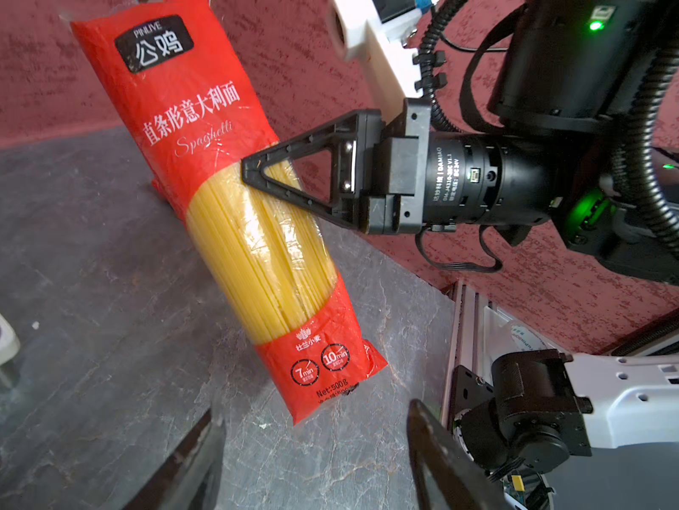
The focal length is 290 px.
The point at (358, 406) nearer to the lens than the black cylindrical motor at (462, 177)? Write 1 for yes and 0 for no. 0
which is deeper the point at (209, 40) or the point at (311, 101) point at (311, 101)
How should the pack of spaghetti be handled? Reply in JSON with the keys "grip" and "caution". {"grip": "hold it gently but firmly around the middle", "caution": "avoid bending or squeezing it hard, as dry pasta can snap and the plastic can tear"}
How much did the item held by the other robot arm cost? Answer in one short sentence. I can't tell its price from the photo.
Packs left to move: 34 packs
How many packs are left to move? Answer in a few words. 34 packs
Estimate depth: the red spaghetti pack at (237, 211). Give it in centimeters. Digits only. 18.0
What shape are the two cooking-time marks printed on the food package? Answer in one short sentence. They are round.
